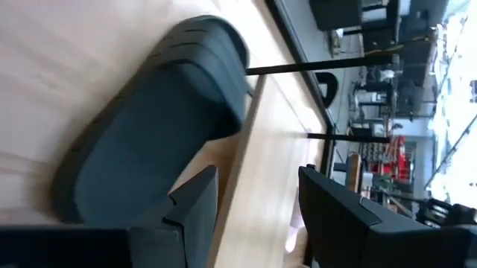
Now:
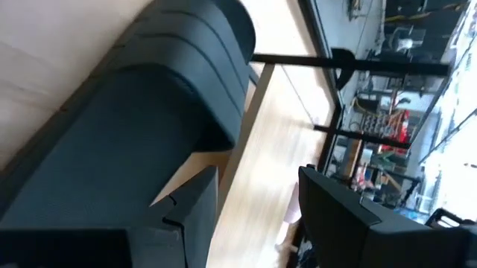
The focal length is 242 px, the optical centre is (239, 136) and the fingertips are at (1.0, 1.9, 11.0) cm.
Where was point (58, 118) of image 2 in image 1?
[112, 105]
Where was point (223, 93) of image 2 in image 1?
[233, 87]
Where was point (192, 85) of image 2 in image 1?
[211, 76]
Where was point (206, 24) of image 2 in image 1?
[216, 38]
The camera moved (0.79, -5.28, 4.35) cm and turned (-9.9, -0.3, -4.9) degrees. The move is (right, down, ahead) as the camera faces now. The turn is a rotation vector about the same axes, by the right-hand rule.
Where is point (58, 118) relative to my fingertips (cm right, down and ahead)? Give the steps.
Same point in image 1: (112, 105)
Lens distortion: small
With the camera's turn undone = (112, 105) rotated by (9.9, 0.3, 4.9) degrees = (113, 50)
Parallax in y = 50 − 118 = -68 px
Pixels from centre = 50 − 136 = -86 px
Depth = (focal length × move down − pixels from centre × move ahead) ÷ parallax = (242 × (-5.28) − (-86) × 4.35) ÷ (-68) = (-1277.76 − (-374.1)) ÷ (-68) = -903.66 ÷ (-68) = 13.3 cm
Right of the camera ≈ -10.1 cm
Down from the camera ≈ -1.0 cm
From the fingertips = (right, down, depth) − fingertips = (-10.1, -1.0, 13.3) − (1.0, 1.9, 11.0) = (-11.1, -2.9, 2.3) cm
Between the fingers? no
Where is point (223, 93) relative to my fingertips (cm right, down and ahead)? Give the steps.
Same point in image 1: (233, 87)
Lens distortion: small
With the camera's turn undone = (233, 87) rotated by (9.9, 0.3, 4.9) degrees = (240, 41)
Parallax in y = 41 − 93 = -52 px
Pixels from centre = 41 − 136 = -95 px
Depth = (focal length × move down − pixels from centre × move ahead) ÷ parallax = (242 × (-5.28) − (-95) × 4.35) ÷ (-52) = (-1277.76 − (-413.25)) ÷ (-52) = -864.51 ÷ (-52) = 16.6 cm
Right of the camera = (x − centre x) × depth ÷ focal length = (223 − 239) × 16.6 ÷ 242 = -1.1 cm
Down from the camera = (y − centre y) × depth ÷ focal length = (93 − 136) × 16.6 ÷ 242 = -2.9 cm
From the fingertips = (right, down, depth) − fingertips = (-1.1, -2.9, 16.6) − (1.0, 1.9, 11.0) = (-2.1, -4.8, 5.6) cm
Between the fingers? no
